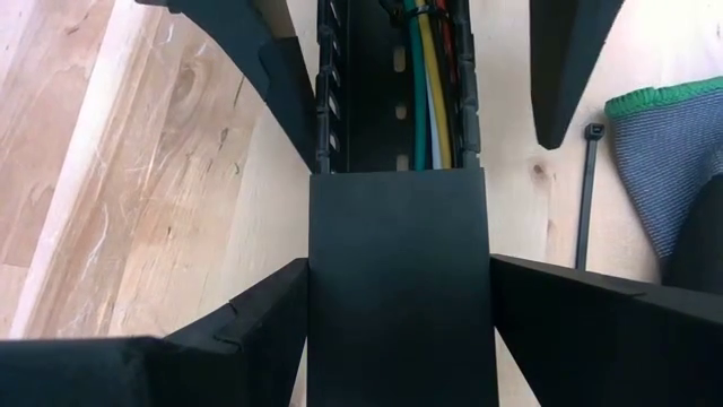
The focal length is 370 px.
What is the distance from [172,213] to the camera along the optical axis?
0.514ft

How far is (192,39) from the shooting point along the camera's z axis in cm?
17.5

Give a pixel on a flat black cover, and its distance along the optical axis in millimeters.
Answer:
(398, 282), 95 millimeters

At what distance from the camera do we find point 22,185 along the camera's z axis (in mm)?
162

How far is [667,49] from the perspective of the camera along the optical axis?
161 mm

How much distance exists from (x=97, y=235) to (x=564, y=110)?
0.187m

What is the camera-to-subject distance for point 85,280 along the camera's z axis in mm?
151

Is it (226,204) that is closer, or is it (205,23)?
(205,23)

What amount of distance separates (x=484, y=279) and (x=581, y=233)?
7.8 cm

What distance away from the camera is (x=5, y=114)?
0.171 metres

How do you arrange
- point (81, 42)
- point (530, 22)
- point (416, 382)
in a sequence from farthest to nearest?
point (81, 42), point (530, 22), point (416, 382)

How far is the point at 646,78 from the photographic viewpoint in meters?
0.159

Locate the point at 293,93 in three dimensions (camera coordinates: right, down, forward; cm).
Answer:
(-2.1, -3.5, 11.0)

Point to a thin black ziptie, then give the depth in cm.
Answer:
(588, 193), 15.0 cm

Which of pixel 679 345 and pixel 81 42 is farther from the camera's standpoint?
pixel 81 42

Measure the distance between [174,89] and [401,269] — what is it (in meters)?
0.142

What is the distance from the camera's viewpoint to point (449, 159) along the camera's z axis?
0.113m

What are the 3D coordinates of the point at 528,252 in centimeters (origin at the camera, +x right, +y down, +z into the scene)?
(6.6, 1.8, 14.6)

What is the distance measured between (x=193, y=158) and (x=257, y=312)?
118mm
